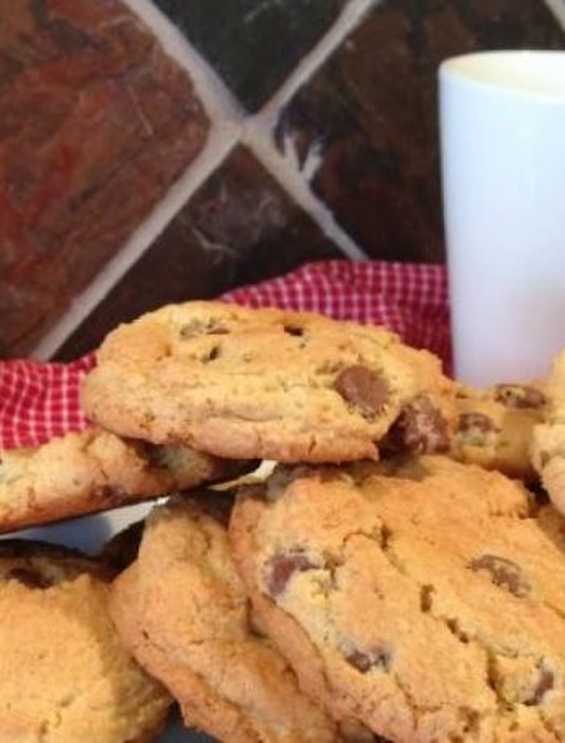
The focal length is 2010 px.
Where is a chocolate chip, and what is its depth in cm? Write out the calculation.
Pixel: (418, 428)
Opposite edges: (386, 441), (444, 420)
Apparent size = sqrt((444 - 386)^2 + (441 - 420)^2) = 62 px
Physical size ≈ 1.3 cm
Distance = focal length * physical size / apparent size = 2010 * 1.3 / 62 = 42.1 cm
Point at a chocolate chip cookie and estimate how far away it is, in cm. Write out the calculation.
Pixel: (267, 386)
Opposite edges: (96, 370), (451, 402)
Apparent size = sqrt((451 - 96)^2 + (402 - 370)^2) = 356 px
Physical size ≈ 7.3 cm
Distance = focal length * physical size / apparent size = 2010 * 7.3 / 356 = 41.2 cm
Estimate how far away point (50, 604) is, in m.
0.422
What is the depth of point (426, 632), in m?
0.379
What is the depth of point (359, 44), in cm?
57.4
